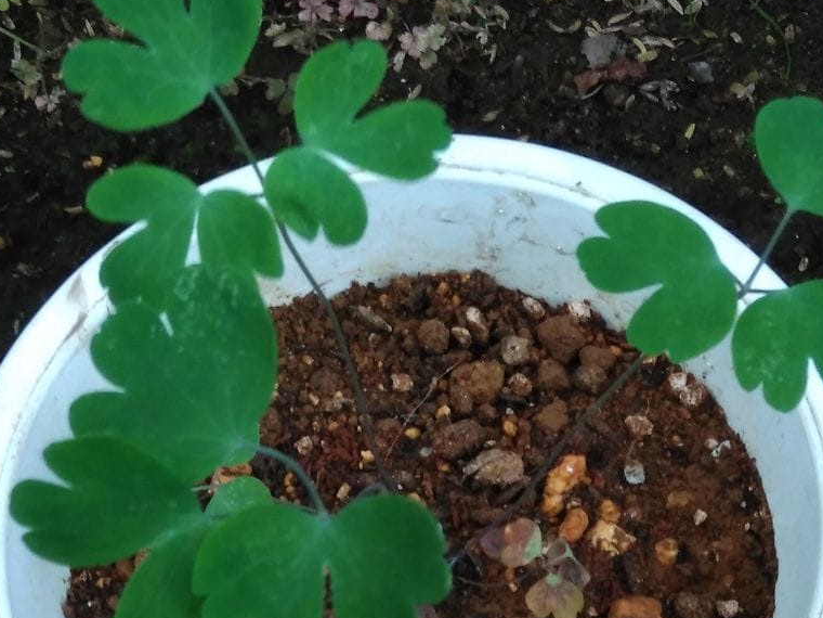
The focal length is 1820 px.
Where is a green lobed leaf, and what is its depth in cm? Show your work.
Position in the image: (294, 581)
Endpoints: (197, 591), (449, 576)
Size in pixels = sqrt((449 - 197)^2 + (591 - 576)^2) = 252 px
Actual size ≈ 4.5 cm
Depth = focal length * actual size / size in pixels = 1820 * 4.5 / 252 = 32.5 cm
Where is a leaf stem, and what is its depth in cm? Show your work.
Position in the image: (319, 296)
Endpoints: (214, 89), (393, 487)
Size in pixels = sqrt((393 - 214)^2 + (487 - 89)^2) = 436 px
Actual size ≈ 8.9 cm
Depth = focal length * actual size / size in pixels = 1820 * 8.9 / 436 = 37.2 cm
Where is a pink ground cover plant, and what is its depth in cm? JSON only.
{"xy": [377, 1], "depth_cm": 59.3}
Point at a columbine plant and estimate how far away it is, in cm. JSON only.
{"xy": [225, 316], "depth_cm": 32.8}
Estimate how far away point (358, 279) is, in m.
0.45
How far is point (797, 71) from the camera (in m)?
0.58
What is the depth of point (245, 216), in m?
0.33
